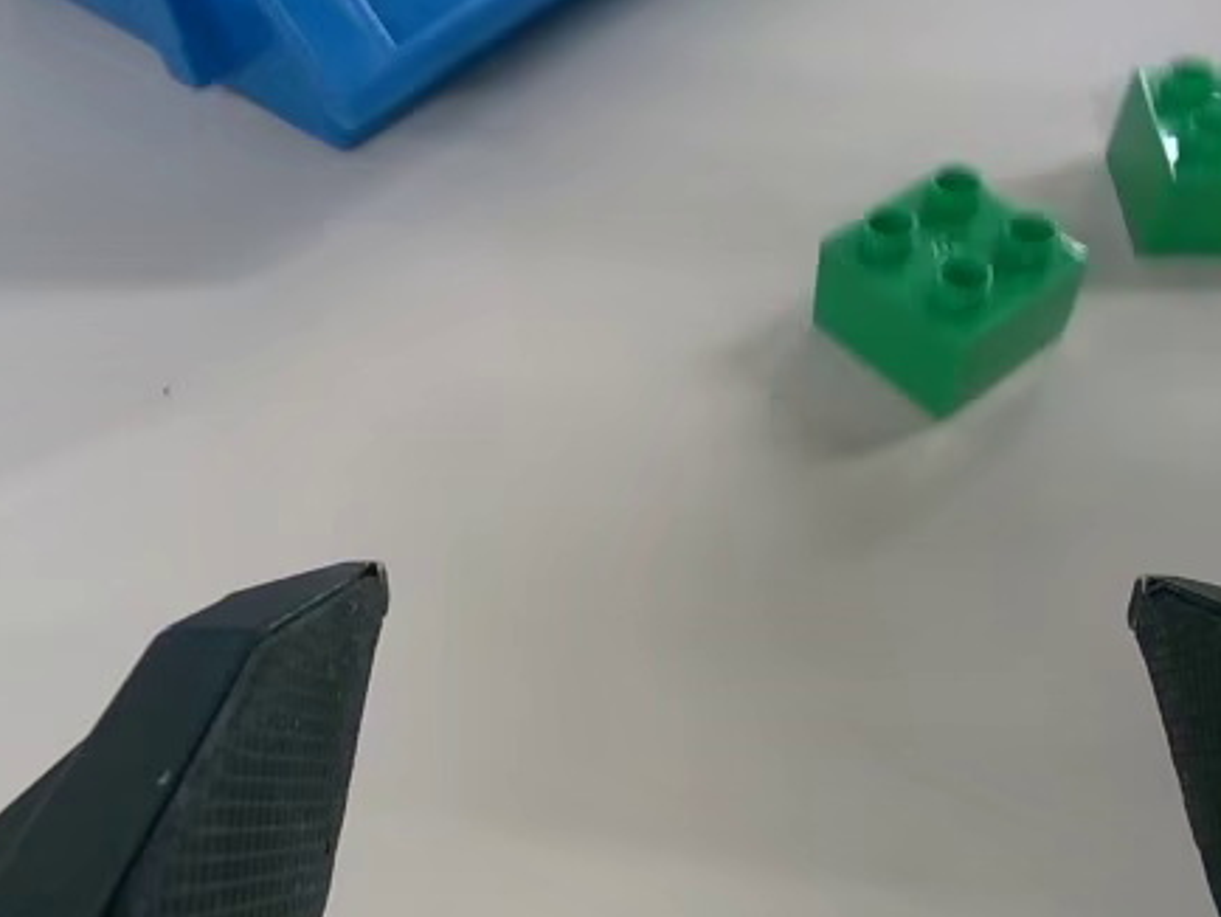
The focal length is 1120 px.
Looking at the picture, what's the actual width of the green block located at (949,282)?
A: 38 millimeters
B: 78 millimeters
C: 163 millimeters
A

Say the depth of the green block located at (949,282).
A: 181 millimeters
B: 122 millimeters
A

